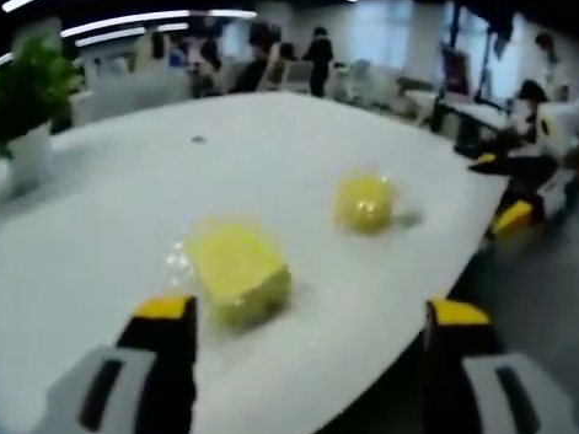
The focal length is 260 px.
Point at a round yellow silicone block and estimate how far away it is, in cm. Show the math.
Position in the image: (365, 194)
Endpoints: (336, 203), (392, 203)
Apparent size = 392 - 336 = 56 px
True size: about 7.5 cm
Depth = focal length * true size / apparent size = 260 * 7.5 / 56 = 34.8 cm
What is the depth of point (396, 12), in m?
3.89
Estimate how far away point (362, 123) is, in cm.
82.8
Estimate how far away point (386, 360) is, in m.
0.17
